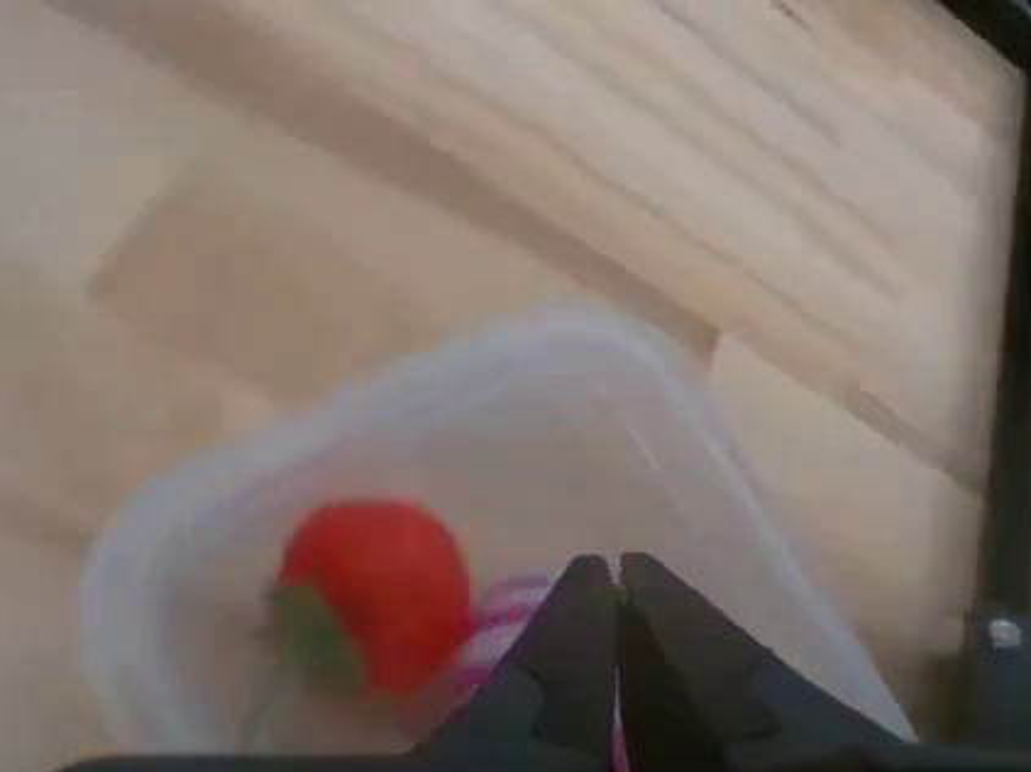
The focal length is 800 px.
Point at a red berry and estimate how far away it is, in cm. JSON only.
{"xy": [370, 550], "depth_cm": 15.5}
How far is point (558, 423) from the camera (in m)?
0.220
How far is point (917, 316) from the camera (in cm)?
30.0
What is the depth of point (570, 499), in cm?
21.4
